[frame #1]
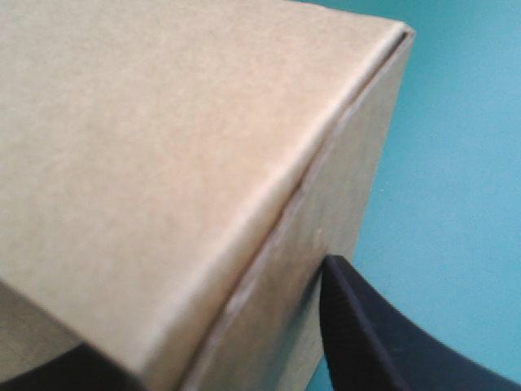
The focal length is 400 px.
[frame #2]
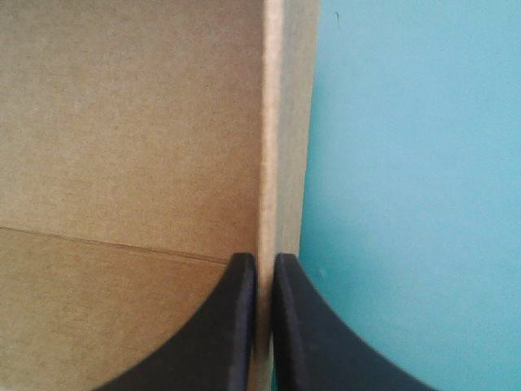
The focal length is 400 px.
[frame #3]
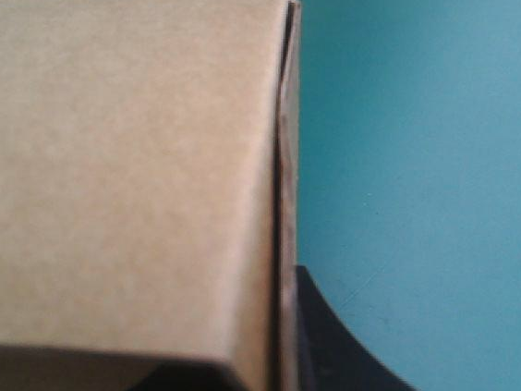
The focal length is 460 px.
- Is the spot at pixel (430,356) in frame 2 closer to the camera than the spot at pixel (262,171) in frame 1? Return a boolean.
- false
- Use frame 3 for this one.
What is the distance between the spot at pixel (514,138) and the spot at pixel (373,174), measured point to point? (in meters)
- 0.088 meters
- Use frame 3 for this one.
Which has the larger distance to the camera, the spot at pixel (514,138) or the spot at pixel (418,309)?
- the spot at pixel (514,138)
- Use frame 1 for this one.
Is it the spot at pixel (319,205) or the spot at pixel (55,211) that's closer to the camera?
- the spot at pixel (55,211)
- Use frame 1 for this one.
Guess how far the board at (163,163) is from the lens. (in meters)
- 0.070 meters
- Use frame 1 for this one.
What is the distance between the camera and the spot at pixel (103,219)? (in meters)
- 0.062 meters
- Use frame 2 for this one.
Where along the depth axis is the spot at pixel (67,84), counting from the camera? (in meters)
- 0.218 meters
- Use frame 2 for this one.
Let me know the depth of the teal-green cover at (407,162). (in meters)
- 0.249 meters
